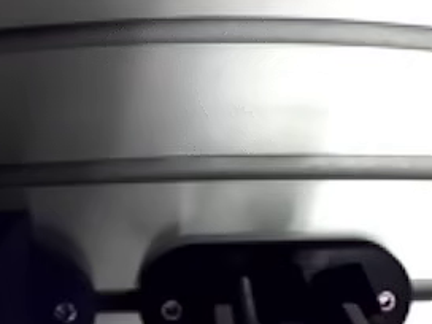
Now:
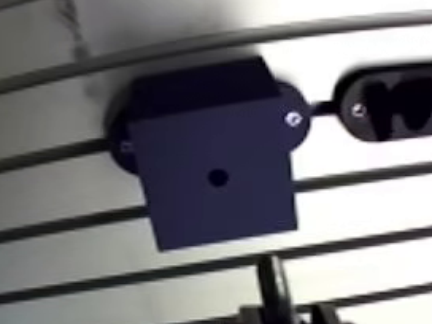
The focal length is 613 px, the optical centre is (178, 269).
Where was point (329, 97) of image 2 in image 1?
[132, 285]
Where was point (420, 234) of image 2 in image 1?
out of view
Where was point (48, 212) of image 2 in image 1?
out of view
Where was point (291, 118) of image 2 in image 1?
[63, 311]
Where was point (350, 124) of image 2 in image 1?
out of view
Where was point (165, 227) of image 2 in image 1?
out of view
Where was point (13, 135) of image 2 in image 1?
out of view
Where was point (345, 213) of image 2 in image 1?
out of view
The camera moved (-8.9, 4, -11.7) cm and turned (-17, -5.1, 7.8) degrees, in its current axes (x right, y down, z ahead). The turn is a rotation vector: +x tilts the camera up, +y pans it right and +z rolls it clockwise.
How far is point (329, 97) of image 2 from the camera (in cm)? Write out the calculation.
Match in image 1: (132, 285)
Lens distortion: too large to triangulate
Depth by eye: about 34.2 cm
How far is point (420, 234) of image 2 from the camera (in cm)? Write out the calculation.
Match in image 1: out of view, so can't triangulate
Depth by eye: about 40.1 cm
